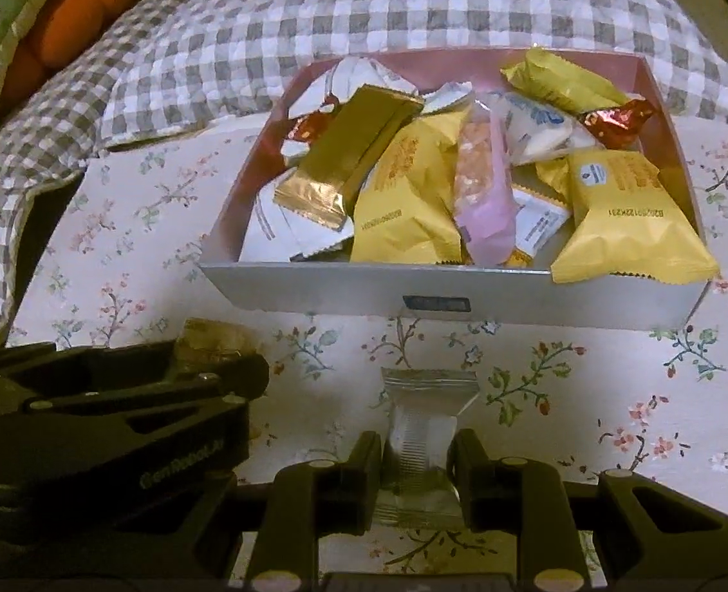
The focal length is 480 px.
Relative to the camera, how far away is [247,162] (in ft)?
0.936

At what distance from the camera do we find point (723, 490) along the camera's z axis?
15.6 cm

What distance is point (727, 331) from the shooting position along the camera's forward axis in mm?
195

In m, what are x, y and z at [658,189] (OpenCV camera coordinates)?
(0.130, -0.051, 0.182)

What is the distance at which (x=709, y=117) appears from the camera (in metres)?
0.279

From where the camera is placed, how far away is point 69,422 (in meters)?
0.100

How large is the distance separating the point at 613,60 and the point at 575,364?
22.0 cm

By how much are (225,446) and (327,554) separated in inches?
4.05

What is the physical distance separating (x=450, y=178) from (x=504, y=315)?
74 millimetres

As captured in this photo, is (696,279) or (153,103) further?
(153,103)

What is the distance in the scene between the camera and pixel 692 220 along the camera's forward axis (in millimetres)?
187

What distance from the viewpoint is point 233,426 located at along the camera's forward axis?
5.23 inches

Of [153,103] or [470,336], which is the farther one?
[153,103]

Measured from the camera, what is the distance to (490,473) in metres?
0.096

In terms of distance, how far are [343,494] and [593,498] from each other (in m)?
0.052

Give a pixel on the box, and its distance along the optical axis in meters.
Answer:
[453,306], 0.225 meters

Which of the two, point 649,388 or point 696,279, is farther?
point 649,388

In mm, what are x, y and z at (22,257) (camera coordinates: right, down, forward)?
(-304, -40, 345)

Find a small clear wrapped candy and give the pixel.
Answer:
(423,442)
